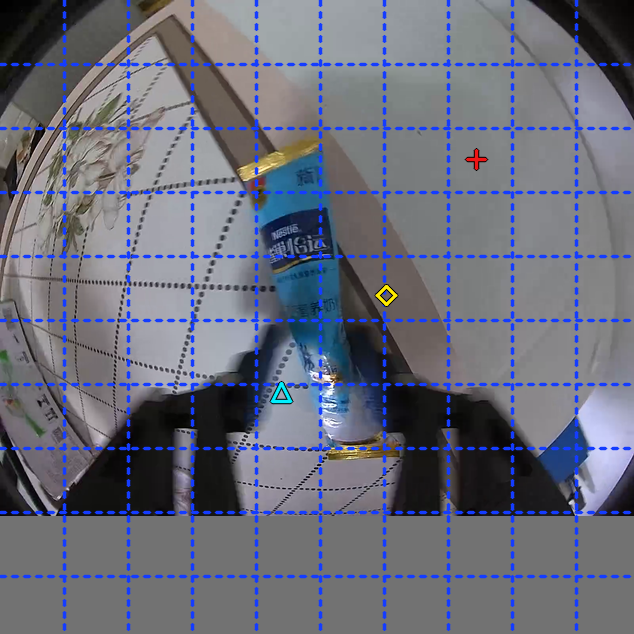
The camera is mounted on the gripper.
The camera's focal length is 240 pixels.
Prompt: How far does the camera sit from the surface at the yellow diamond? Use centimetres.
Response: 12.3

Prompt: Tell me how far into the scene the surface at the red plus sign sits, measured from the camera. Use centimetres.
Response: 11.5

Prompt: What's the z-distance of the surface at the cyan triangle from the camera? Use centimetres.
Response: 13.0

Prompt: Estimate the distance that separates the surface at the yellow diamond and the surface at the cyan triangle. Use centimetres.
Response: 8.2

